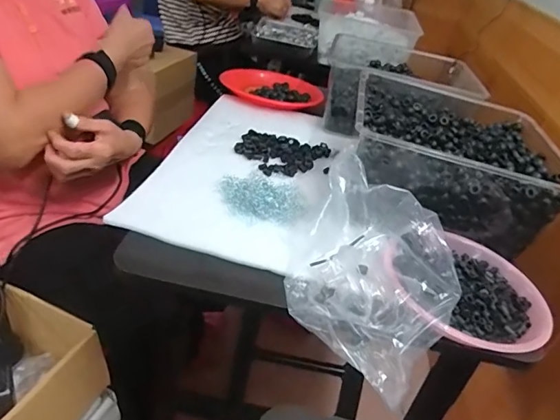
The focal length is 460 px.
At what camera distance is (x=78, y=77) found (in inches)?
28.58

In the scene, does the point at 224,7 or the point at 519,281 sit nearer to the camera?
the point at 519,281

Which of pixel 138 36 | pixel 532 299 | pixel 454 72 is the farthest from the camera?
pixel 454 72

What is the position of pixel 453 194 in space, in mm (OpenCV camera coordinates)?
(222, -20, 585)

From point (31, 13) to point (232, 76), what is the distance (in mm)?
403

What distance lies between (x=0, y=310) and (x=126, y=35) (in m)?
0.476

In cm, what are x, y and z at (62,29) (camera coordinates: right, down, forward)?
(-38.3, -31.7, 80.7)

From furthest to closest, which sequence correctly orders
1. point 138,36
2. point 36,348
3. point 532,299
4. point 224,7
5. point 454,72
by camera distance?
point 224,7
point 454,72
point 138,36
point 36,348
point 532,299

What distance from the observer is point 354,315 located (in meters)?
0.452

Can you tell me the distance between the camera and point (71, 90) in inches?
28.13

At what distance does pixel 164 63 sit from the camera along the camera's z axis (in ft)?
4.321

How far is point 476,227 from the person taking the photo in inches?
24.17

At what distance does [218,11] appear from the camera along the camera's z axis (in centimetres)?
151.1

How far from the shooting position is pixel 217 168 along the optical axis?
710 mm

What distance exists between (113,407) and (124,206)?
0.333 m

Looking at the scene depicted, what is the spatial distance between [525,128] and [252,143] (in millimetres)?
445

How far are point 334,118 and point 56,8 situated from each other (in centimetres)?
52.8

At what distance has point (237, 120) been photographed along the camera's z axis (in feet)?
2.792

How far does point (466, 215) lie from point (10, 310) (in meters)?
0.659

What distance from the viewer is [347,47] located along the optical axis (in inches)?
48.53

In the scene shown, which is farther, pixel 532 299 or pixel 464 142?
pixel 464 142

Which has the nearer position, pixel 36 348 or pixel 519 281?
pixel 519 281

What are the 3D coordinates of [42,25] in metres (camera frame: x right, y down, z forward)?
(-0.403, -0.312, 0.777)
